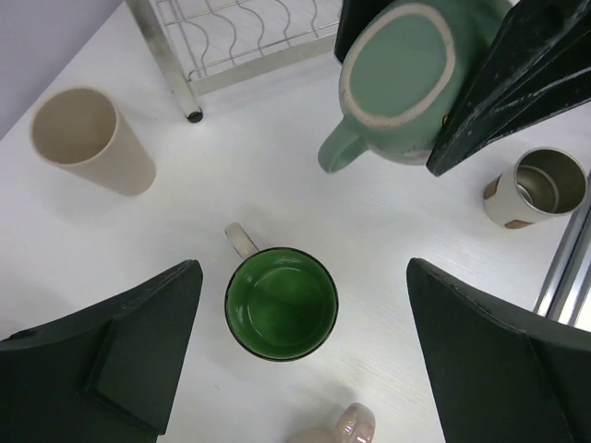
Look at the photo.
If this photo were rotated 180 degrees, would the glossy green-lined mug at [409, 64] end up right of centre?
Answer: No.
A puck slides from the glossy green-lined mug horizontally toward the right border of the image. Will it go over the image's central vertical line?
Answer: No.
